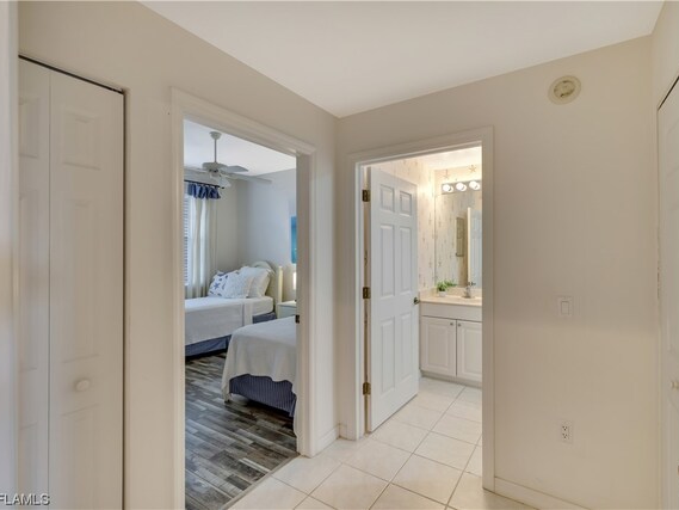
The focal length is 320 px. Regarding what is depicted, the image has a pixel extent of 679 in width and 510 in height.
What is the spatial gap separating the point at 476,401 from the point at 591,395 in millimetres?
1534

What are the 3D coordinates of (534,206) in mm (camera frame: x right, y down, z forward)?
(1052, -264, 1703)

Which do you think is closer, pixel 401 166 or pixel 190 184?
pixel 401 166

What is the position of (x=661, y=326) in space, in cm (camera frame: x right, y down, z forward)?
(139, 31, 134)

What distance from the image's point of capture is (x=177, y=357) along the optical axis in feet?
4.74

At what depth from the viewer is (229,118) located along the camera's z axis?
1.66 metres

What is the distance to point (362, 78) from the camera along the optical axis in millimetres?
1897

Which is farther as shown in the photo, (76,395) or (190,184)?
(190,184)

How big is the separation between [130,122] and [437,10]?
52.5 inches

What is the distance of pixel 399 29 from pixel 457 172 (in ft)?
8.59

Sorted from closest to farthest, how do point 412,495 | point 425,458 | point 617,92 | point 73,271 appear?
1. point 73,271
2. point 617,92
3. point 412,495
4. point 425,458

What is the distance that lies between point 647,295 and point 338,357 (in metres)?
1.83

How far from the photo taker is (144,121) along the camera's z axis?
4.43ft

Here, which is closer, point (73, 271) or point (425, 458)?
point (73, 271)

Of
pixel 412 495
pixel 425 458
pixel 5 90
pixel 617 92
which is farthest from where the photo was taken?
pixel 425 458

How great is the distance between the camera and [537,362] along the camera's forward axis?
1699 millimetres

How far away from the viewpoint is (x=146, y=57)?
137 cm

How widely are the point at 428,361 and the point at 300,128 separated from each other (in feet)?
8.77

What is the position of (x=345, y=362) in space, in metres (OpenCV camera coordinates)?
(0.05, 0.79, 2.39)

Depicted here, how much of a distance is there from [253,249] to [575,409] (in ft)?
17.0

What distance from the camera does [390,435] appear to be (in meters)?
2.43

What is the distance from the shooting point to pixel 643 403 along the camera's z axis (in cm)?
145

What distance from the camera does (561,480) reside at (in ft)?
5.38
